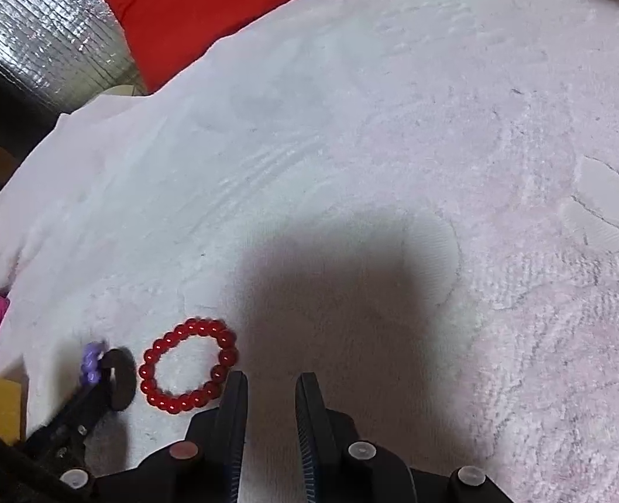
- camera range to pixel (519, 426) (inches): 4.1
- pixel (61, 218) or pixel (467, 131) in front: pixel (467, 131)
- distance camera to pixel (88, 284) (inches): 11.4
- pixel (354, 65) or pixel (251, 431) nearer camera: pixel (251, 431)
